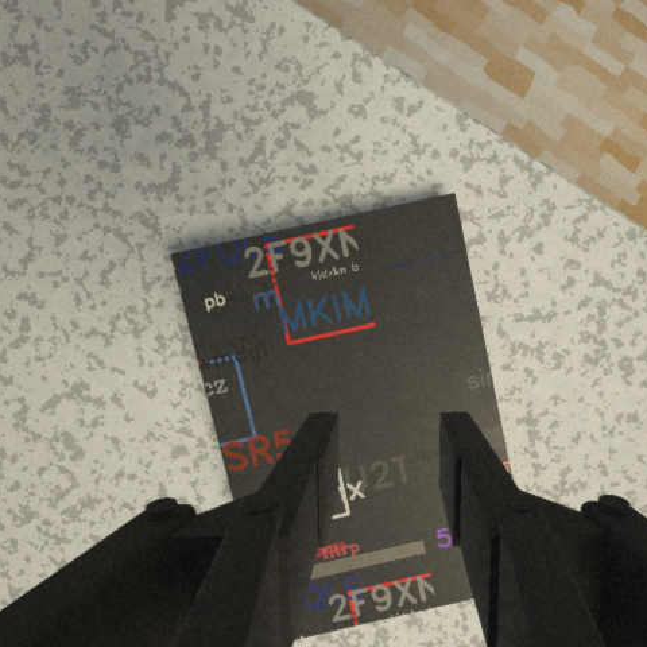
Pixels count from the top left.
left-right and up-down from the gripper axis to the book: 1 centimeter to the left, then 1 centimeter up
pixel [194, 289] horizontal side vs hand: Left
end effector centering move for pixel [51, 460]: 16 centimeters to the left, then 4 centimeters down
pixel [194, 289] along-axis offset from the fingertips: 9 centimeters
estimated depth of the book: 21 centimeters
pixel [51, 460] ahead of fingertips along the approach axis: 9 centimeters
